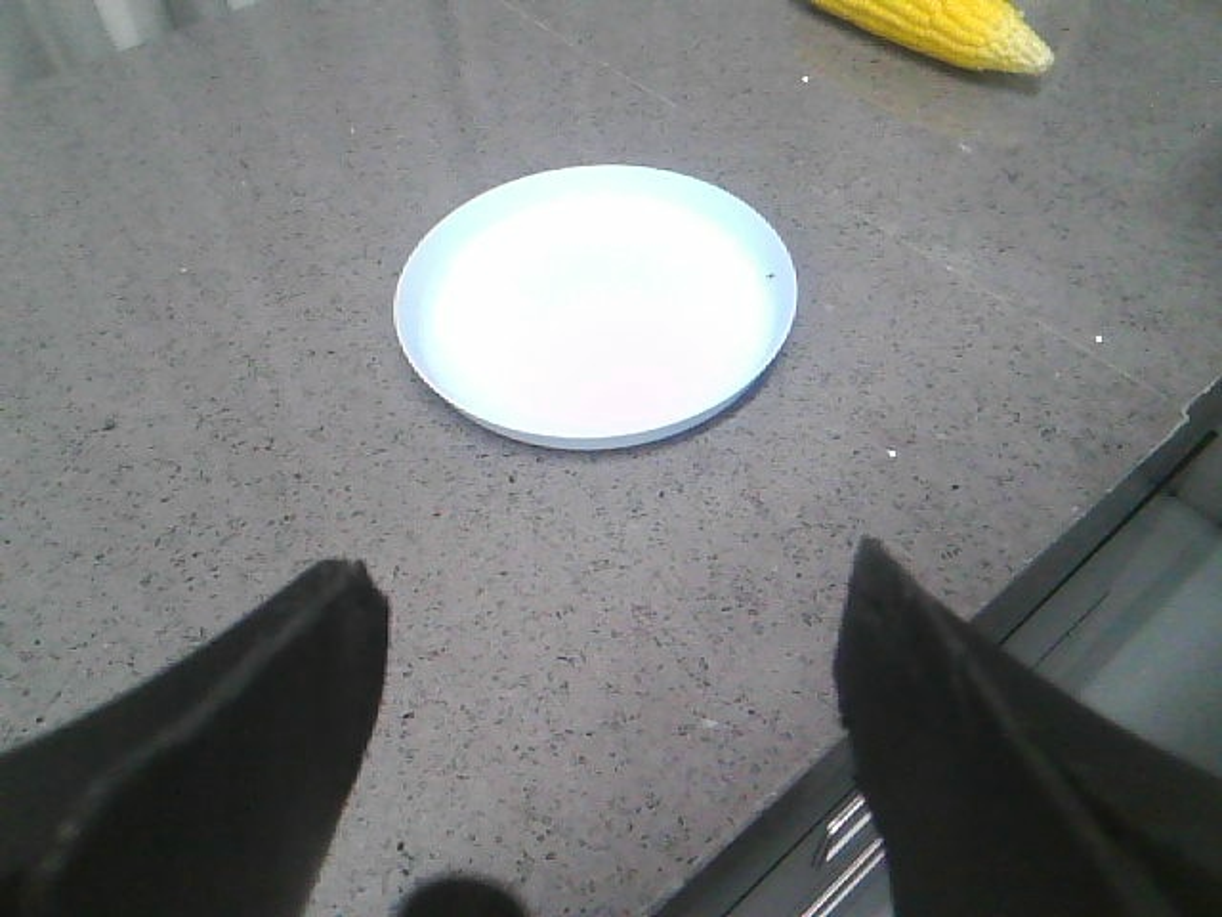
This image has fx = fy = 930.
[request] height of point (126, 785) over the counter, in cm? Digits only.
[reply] 23.8
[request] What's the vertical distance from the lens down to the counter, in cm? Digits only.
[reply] 30.5
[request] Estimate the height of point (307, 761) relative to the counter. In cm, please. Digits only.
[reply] 21.4
